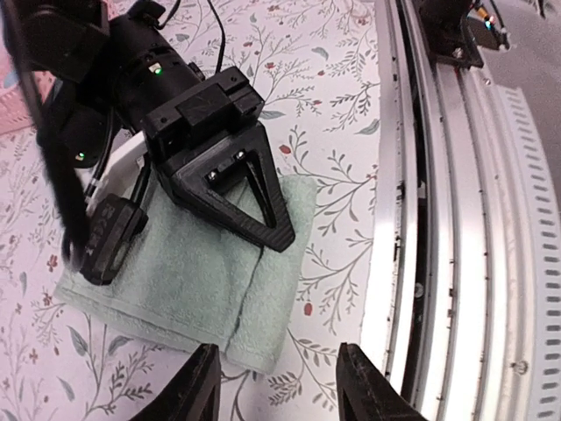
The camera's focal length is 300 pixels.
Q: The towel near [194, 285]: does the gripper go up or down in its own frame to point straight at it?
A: down
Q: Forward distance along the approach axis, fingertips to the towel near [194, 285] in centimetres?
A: 8.4 centimetres
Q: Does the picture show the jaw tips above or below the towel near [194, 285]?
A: below
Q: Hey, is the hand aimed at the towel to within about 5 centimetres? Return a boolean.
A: false
